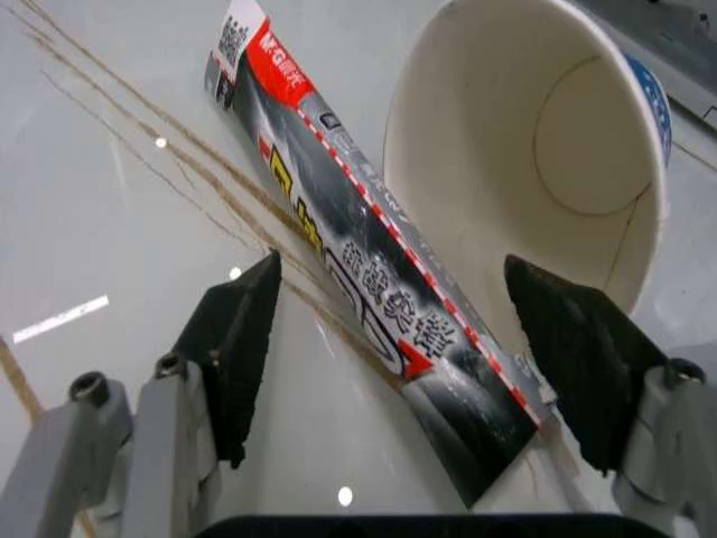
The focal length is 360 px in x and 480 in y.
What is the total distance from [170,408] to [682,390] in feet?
0.34

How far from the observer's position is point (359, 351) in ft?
0.42

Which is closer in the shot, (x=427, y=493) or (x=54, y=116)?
(x=427, y=493)

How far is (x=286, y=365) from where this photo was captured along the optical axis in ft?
0.39

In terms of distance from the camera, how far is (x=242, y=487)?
10.0 cm

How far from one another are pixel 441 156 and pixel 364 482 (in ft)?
0.30

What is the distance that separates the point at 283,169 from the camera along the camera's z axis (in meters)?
0.14

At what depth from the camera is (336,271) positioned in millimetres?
123

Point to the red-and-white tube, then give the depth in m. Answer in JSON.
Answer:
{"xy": [359, 251], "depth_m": 0.117}

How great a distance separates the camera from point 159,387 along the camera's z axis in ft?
0.24

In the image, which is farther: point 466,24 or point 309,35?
point 309,35

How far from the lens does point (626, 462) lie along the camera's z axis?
0.08 m

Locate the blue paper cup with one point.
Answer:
[538, 157]

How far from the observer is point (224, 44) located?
163mm

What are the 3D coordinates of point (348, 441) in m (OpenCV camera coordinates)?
(-0.002, 0.039, 0.111)

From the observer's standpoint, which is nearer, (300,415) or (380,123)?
(300,415)

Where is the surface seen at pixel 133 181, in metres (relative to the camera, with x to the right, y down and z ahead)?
(-0.089, -0.027, 0.145)

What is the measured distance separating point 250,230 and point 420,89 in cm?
7.6
